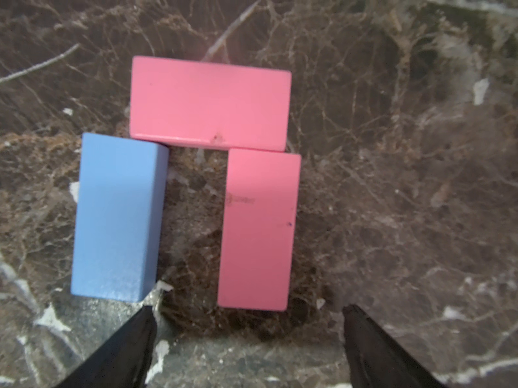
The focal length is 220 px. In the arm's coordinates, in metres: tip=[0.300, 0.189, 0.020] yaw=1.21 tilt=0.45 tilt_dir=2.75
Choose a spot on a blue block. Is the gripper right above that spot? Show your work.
Blue block: at (116, 214)
Going straight down, the gripper lands at: (249, 307)
Gap right in the image ≈ -0.054 m
Gap up in the image ≈ 0.043 m
Image right, in the arm's axes = (cos(yaw), sin(yaw)) = (cos(1.21), sin(1.21)) = (0.353, 0.936)
Image up, in the arm's axes = (-sin(yaw), cos(yaw)) = (-0.936, 0.353)
Move = gap right × image right + gap up × image up = -0.054 × (0.353, 0.936) + 0.043 × (-0.936, 0.353) = (-0.059, -0.035) m
Target = tip + move = (0.300, 0.189) + (-0.059, -0.035) = (0.241, 0.154) m
Length of the move = √((-0.059)² + (-0.035)²) = 0.069 m
Lined up (within 0.02 m)? 0.069 ≥ 0.02, so no
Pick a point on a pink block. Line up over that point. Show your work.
Pink block: at (209, 102)
Going straight down, the gripper lands at: (249, 307)
Gap right in the image ≈ -0.017 m
Gap up in the image ≈ 0.084 m
Image right, in the arm's axes = (cos(yaw), sin(yaw)) = (cos(1.21), sin(1.21)) = (0.353, 0.936)
Image up, in the arm's axes = (-sin(yaw), cos(yaw)) = (-0.936, 0.353)
Move = gap right × image right + gap up × image up = -0.017 × (0.353, 0.936) + 0.084 × (-0.936, 0.353) = (-0.085, 0.014) m
Target = tip + move = (0.300, 0.189) + (-0.085, 0.014) = (0.215, 0.203) m
Length of the move = √((-0.085)² + 0.014²) = 0.086 m
Lined up already (within 0.02 m)? 0.086 ≥ 0.02, so no
